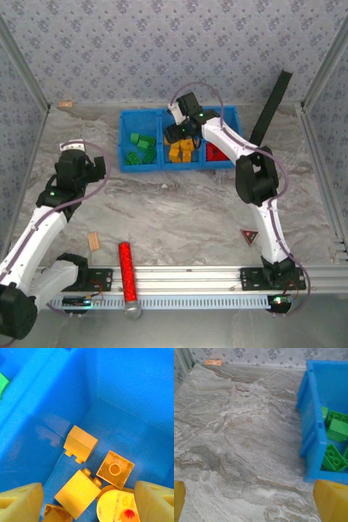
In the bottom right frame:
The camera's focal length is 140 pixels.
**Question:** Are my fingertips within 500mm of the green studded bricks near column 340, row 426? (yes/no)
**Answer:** Yes.

